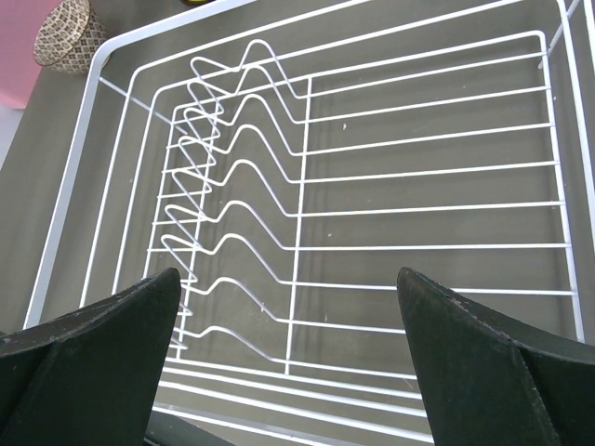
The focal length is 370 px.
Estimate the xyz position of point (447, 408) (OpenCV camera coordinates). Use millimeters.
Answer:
(42, 52, 102)

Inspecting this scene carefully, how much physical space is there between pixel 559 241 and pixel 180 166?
0.367 meters

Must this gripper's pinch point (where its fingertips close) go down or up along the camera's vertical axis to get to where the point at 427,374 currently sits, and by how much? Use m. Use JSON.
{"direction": "down", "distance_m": 0.028}

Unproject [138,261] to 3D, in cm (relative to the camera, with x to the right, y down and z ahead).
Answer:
(-17.9, 4.0, 40.9)

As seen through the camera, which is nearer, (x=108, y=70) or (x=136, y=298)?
(x=136, y=298)

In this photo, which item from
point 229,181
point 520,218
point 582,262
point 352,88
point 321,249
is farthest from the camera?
point 229,181

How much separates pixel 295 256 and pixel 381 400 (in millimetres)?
134

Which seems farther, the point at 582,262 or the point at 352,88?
the point at 352,88

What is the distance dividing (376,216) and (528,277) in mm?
118

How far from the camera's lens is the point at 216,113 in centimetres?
41.3

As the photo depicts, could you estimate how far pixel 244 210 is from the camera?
14.42 inches

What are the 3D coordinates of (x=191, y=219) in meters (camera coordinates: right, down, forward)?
(-0.113, -0.007, 0.391)

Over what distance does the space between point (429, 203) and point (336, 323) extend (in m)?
0.123

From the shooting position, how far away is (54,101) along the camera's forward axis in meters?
0.580

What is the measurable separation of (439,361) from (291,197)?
0.252 m

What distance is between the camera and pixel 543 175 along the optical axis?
264 mm

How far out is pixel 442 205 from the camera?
288 mm

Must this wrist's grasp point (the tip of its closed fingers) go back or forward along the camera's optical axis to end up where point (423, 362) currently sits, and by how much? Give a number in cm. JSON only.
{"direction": "back", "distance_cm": 2.9}

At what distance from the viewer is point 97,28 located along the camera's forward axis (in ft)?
1.631

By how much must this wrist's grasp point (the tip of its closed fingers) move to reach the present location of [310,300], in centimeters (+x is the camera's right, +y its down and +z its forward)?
(1.5, 4.4, 16.4)

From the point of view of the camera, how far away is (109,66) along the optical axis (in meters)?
0.540

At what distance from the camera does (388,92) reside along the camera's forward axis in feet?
1.098

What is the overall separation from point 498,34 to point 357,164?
6.32 inches

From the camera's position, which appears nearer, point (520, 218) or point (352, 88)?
point (520, 218)

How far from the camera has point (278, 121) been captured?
37.6 centimetres

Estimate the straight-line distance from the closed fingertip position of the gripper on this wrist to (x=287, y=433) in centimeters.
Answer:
10.7

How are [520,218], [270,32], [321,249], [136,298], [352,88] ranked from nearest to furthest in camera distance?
1. [136,298]
2. [520,218]
3. [321,249]
4. [352,88]
5. [270,32]
